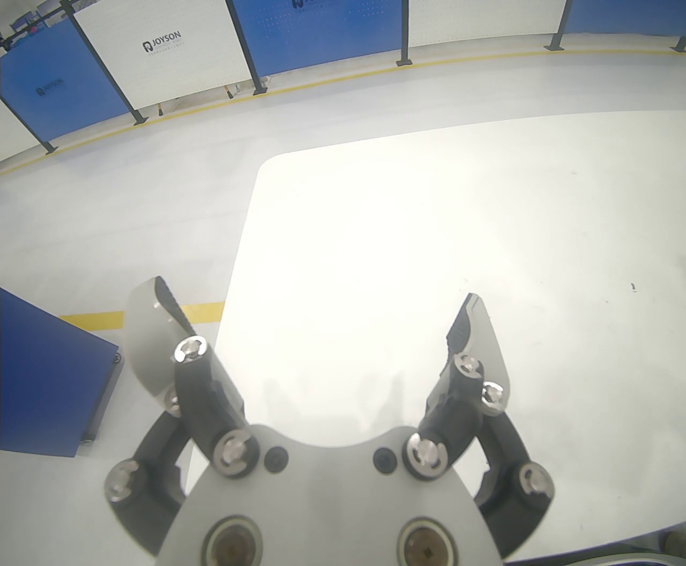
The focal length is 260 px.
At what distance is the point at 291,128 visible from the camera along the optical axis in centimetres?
215.5

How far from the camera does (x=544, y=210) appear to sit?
1.142 feet

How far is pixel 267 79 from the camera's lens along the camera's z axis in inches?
109.48

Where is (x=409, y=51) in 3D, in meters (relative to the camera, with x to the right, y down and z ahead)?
(0.764, -2.315, 2.450)

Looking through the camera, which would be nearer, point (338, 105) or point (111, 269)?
point (111, 269)

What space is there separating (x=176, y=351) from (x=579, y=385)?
1.044 feet

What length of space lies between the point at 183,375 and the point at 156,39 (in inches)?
143.60

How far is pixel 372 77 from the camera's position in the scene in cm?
244.5

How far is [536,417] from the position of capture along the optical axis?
21.4cm

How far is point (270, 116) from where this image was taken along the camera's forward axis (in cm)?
236.1

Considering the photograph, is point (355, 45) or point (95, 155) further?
point (95, 155)

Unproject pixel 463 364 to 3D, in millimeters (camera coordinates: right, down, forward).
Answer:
(43, 27, 83)

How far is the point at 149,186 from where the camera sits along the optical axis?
201.4 centimetres

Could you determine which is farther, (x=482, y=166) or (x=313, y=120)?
(x=313, y=120)

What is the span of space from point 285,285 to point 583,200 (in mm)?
444

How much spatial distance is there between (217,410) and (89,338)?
1.34 m

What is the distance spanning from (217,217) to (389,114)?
1.53 meters

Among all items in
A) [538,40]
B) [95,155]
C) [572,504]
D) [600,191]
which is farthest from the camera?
[95,155]

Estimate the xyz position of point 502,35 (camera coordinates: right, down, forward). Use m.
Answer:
(1.569, -2.292, 2.161)

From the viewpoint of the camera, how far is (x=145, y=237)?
1627 mm

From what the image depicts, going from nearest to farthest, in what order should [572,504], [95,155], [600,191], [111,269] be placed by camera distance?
[572,504]
[600,191]
[111,269]
[95,155]

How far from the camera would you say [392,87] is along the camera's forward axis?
7.347 ft

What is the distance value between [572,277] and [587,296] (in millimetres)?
26
